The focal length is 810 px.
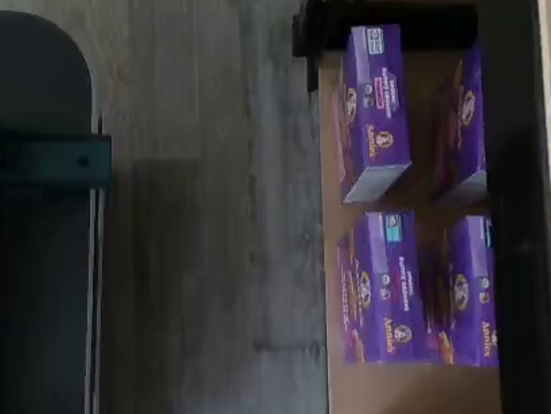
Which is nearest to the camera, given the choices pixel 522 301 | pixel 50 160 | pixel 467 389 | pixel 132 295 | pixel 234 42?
pixel 522 301

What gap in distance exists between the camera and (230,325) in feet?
3.208

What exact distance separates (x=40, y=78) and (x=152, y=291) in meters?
0.360

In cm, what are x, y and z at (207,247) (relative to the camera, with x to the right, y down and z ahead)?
(-8.4, 5.0, 99.5)

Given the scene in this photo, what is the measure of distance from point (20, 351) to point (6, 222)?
10.5cm

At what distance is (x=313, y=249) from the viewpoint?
100.4cm

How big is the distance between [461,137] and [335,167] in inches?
6.83

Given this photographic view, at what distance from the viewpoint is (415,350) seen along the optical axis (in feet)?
2.354

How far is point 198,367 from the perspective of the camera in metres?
0.965

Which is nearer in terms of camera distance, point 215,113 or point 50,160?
point 50,160

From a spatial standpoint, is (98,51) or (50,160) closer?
(50,160)

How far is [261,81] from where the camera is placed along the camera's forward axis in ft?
3.422

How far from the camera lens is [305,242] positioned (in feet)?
3.297

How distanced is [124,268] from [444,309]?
390mm

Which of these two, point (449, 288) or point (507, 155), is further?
point (449, 288)

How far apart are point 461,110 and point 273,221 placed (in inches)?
11.18

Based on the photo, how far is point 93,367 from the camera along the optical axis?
66.7 cm

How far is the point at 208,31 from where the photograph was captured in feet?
3.450

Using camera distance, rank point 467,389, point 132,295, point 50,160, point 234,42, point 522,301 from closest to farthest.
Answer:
point 522,301 < point 50,160 < point 467,389 < point 132,295 < point 234,42

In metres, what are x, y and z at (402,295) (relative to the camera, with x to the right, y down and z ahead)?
(0.115, 0.079, 0.727)

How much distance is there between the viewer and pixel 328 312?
0.929 meters

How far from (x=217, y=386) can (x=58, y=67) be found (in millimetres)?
442

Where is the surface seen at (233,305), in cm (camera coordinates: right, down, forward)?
(-5.2, 12.0, 98.3)
